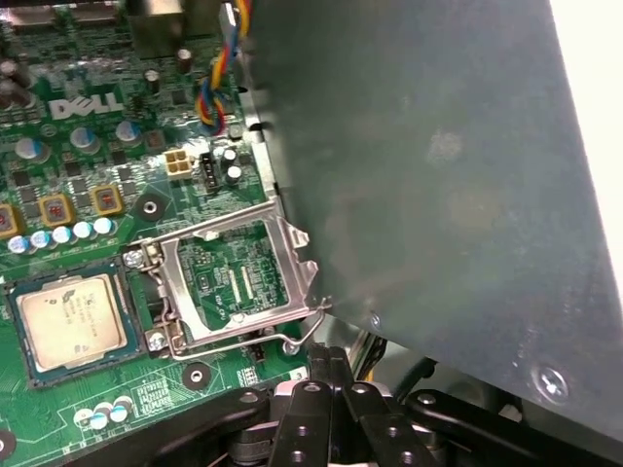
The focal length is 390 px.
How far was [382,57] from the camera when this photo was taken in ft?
0.265

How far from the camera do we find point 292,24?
121mm

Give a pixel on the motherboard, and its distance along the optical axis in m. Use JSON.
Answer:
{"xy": [98, 244], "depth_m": 0.158}

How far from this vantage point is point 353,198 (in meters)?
0.112

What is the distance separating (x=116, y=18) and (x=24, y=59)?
4.0 centimetres

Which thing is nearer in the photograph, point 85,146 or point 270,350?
point 85,146

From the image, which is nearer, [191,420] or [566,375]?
[566,375]

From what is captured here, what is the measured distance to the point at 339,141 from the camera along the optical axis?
0.365ft

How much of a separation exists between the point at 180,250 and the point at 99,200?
0.122ft

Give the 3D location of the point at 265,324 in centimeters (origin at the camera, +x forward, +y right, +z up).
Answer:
(16.8, -1.9, -3.7)

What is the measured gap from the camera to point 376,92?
0.086m

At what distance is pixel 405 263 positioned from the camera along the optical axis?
94mm

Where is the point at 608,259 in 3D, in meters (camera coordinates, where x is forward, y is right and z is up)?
(0.048, 0.037, -0.002)

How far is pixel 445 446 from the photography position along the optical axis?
0.096 m

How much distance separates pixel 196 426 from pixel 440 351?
0.196 ft

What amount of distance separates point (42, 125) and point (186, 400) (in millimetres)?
128

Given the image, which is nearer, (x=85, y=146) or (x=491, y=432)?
(x=491, y=432)

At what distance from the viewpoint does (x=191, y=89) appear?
0.561 feet
